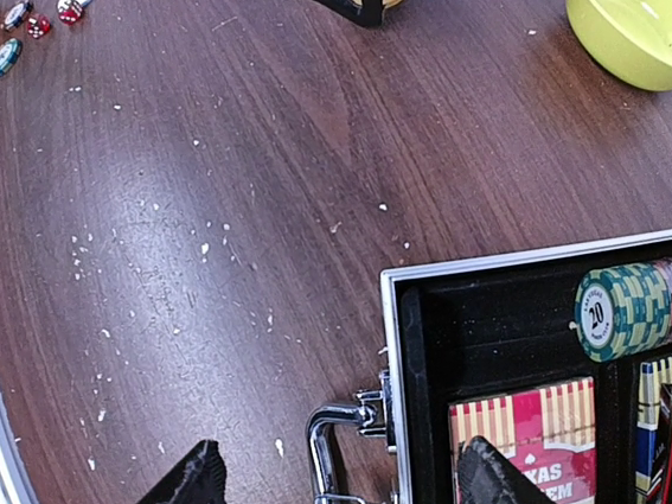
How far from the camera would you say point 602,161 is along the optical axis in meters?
0.184

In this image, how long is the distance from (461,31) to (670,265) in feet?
0.565

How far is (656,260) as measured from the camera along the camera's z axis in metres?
0.141

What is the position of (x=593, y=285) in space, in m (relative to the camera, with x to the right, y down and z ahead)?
(0.111, 0.015, 0.149)

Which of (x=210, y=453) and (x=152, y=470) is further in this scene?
(x=152, y=470)

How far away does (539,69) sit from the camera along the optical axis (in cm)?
19.9

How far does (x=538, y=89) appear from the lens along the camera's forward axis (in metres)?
0.196

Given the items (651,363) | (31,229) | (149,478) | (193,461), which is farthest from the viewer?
(31,229)

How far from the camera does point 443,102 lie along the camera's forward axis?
200 millimetres

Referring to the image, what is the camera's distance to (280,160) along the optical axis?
20.2cm

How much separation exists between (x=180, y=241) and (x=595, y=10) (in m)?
0.249

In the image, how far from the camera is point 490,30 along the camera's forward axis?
0.678 feet

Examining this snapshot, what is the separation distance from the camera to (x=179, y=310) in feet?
0.629

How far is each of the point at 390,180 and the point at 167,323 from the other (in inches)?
5.24

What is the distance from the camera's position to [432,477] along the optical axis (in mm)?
131

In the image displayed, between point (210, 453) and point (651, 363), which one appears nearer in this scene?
point (210, 453)

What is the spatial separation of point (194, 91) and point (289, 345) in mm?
156

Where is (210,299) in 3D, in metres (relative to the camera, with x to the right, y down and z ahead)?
(-0.062, 0.023, 0.191)

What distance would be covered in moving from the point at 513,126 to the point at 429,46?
0.220 ft

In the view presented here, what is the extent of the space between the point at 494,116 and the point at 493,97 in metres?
0.012

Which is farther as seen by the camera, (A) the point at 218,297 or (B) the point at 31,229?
(B) the point at 31,229

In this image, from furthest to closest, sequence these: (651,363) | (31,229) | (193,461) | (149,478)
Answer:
(31,229)
(149,478)
(651,363)
(193,461)

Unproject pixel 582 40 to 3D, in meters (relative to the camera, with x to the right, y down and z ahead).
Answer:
(0.145, -0.123, 0.182)
